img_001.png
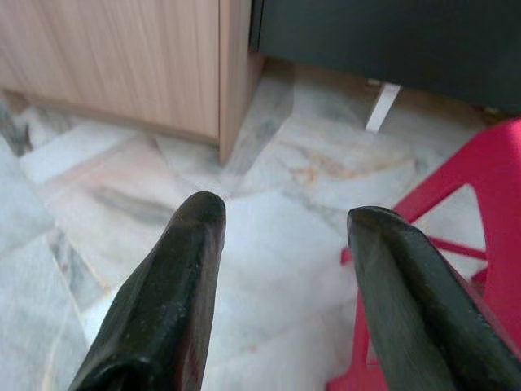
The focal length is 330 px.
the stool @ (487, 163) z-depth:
35.3 centimeters
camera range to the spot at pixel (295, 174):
85.3 centimeters
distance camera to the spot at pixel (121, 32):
59.4 centimeters
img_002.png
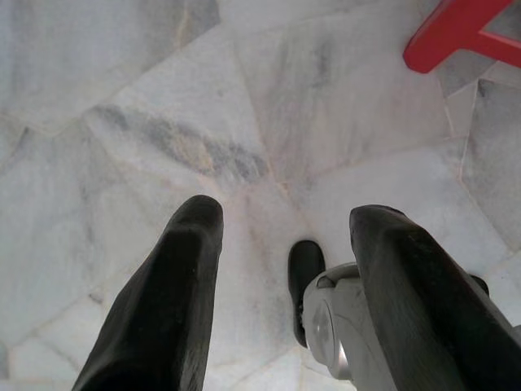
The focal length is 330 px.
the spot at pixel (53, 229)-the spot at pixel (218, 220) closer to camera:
the spot at pixel (218, 220)
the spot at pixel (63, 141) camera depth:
67.6 centimeters
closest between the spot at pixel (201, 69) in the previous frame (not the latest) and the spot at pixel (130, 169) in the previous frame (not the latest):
the spot at pixel (201, 69) in the previous frame (not the latest)
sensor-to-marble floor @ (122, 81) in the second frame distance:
68.3 centimeters
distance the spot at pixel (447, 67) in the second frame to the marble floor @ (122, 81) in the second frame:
66.6 centimeters
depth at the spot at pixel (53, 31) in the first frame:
62.2 centimeters
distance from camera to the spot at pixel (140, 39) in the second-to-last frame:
59.6 centimeters
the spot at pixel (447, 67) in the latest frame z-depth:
66.7 centimeters
